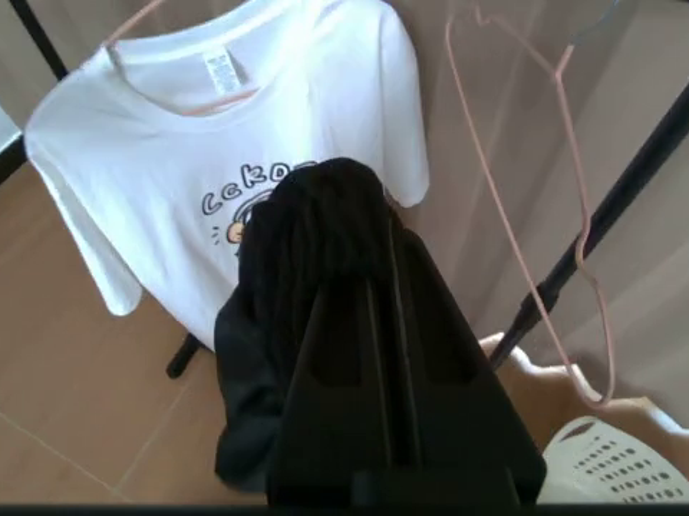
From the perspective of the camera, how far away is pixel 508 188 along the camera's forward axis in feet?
2.800

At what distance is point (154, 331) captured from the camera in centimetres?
141.3

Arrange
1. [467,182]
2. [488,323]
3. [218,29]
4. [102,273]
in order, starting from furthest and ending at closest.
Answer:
[488,323] → [467,182] → [102,273] → [218,29]

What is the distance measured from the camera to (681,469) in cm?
120.9

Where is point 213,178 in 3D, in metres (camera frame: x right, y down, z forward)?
(-0.170, -0.103, 0.604)

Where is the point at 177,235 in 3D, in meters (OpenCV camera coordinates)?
(-0.224, -0.030, 0.624)

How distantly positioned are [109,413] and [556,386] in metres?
1.255

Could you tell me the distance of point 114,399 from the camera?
1.305m

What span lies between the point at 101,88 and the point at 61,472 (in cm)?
115.8

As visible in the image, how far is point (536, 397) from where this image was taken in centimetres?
131.1

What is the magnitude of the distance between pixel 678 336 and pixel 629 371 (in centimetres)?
24.0

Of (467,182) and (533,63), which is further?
(467,182)

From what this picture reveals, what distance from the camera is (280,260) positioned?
0.392 ft

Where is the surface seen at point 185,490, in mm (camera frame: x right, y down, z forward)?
(-407, 598, 1187)

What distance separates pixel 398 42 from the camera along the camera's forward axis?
55.5 cm

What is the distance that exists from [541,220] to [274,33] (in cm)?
60.3

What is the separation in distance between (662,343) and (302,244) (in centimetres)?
115.6

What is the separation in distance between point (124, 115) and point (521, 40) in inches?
19.57

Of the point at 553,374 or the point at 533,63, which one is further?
the point at 553,374

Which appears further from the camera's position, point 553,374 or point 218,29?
point 553,374

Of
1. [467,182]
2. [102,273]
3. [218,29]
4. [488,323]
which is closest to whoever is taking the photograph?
[218,29]

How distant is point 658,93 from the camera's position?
0.584 meters

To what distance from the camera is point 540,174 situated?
78.0 cm
